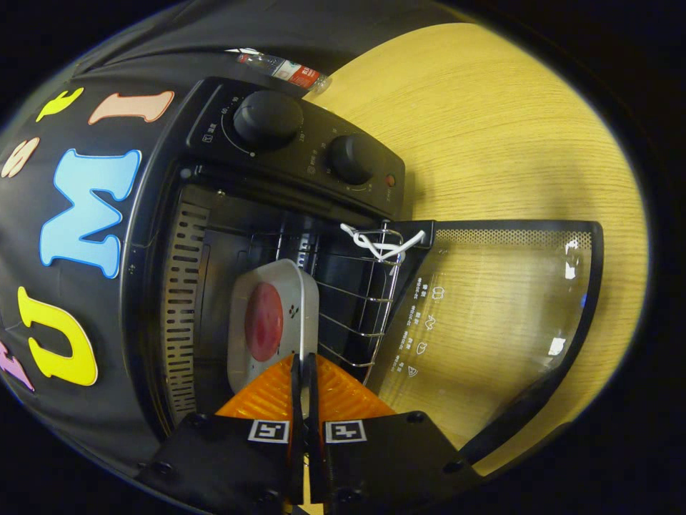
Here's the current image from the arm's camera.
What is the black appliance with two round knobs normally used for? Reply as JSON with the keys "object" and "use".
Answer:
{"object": "toaster oven", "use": "toasting, baking or heating food"}
How far does the black toaster oven at (x=154, y=214) lie from the point of view of this shot? No need to be exact.
Answer:
77 millimeters
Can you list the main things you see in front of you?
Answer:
Open oven, tray with a red round item, wire rack, plastic bottle, colourful letters, wooden surface, gripper fingers
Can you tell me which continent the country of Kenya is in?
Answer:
Africa
What's the camera's distance to pixel (x=386, y=412)? No need to be exact.
Answer:
76 millimeters
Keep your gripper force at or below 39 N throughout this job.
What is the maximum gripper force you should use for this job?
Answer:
I should use no more than 39 N of gripper force.
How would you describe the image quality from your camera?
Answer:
Fairly clear, with strong fisheye distortion and dark corners
